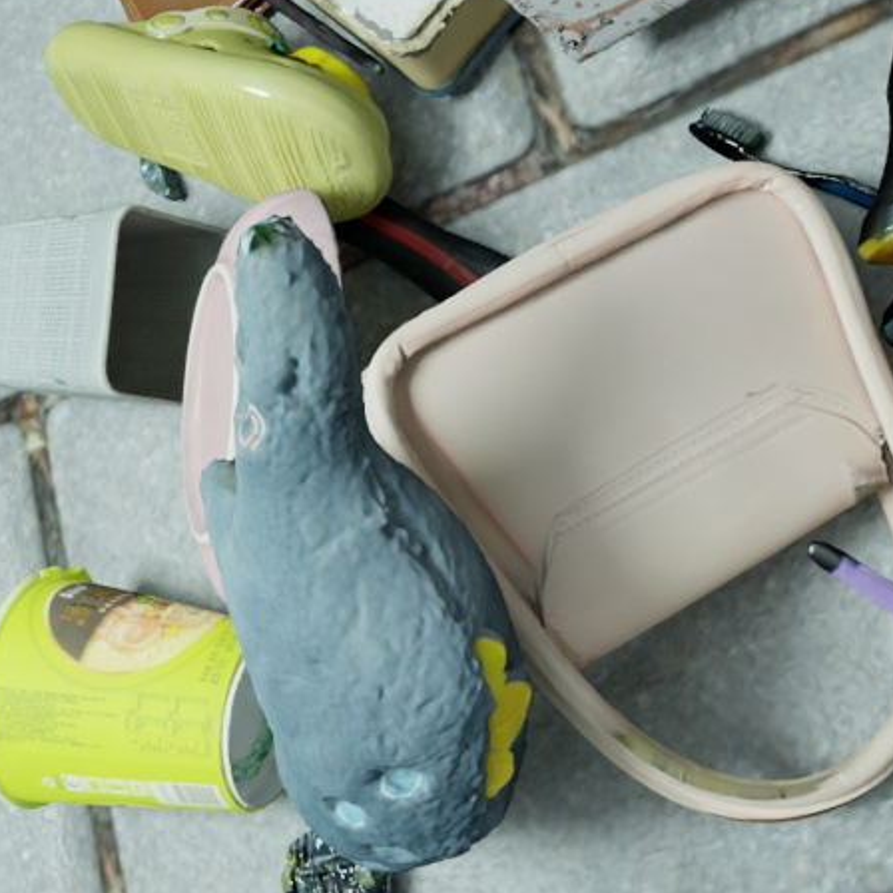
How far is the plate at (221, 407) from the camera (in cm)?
79.3
